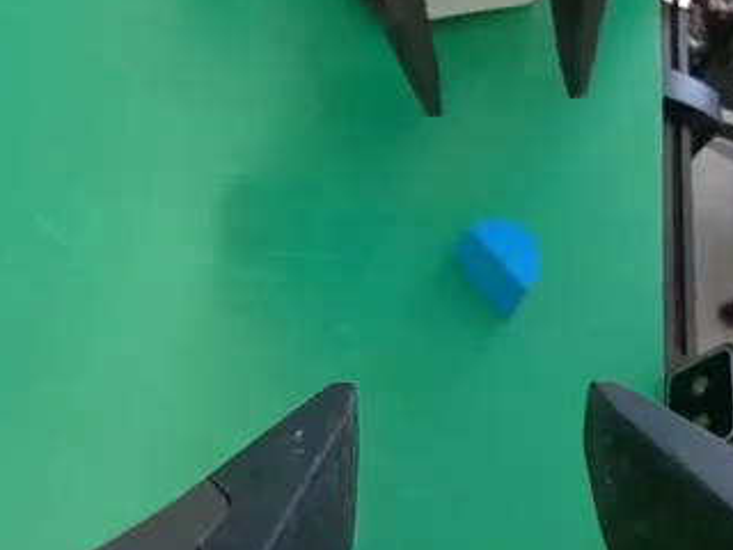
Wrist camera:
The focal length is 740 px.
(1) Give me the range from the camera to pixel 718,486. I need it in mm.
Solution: Approximately 70 millimeters.
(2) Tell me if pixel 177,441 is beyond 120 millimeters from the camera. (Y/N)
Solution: Y.
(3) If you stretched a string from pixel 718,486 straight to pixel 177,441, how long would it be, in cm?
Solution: That's roughly 23.8 centimeters.
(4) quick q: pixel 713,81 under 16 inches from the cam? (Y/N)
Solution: N.
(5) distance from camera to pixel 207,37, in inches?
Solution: About 15.1 inches from the camera.
